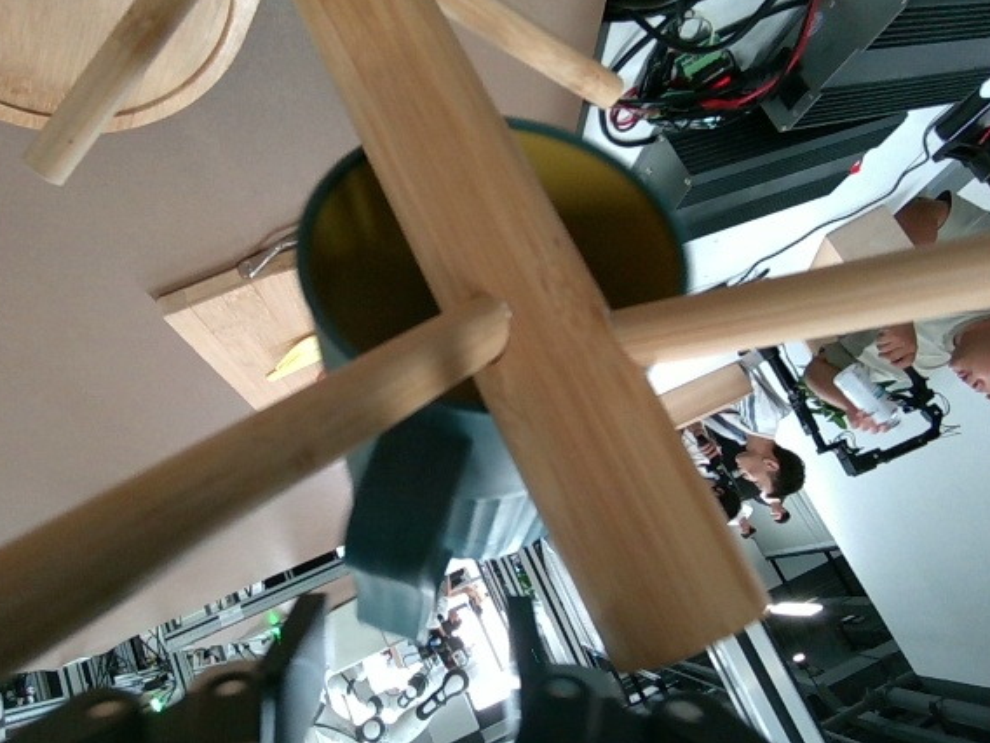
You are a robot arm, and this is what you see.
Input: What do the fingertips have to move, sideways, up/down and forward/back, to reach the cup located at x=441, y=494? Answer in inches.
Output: right: 0, then up: 2, then back: 2
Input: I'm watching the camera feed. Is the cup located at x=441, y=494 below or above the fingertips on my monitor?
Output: above
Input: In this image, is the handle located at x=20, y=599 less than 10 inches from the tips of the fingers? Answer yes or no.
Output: yes
